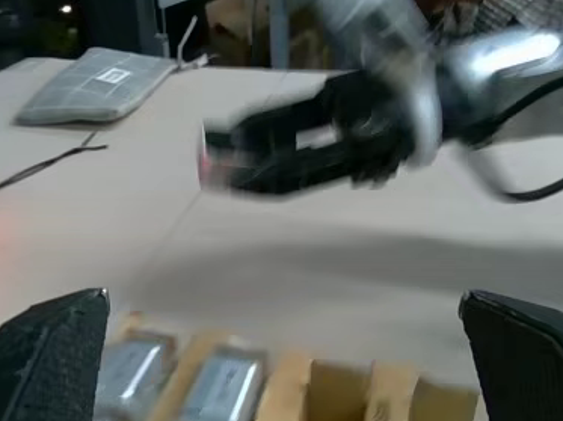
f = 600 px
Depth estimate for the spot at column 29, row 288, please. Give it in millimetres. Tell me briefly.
Estimated at 383 mm.

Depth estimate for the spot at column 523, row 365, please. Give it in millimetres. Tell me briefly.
Estimated at 85 mm.

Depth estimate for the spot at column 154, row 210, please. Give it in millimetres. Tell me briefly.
Estimated at 469 mm.

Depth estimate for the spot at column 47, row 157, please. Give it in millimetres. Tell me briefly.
Estimated at 566 mm.

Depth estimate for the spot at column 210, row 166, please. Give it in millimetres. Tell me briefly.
Estimated at 341 mm.

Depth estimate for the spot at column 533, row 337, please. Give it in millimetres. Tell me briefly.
Estimated at 82 mm.

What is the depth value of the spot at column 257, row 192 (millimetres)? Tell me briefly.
Roughly 337 mm.

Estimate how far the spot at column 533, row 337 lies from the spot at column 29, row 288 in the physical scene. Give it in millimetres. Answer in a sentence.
They're about 363 mm apart.

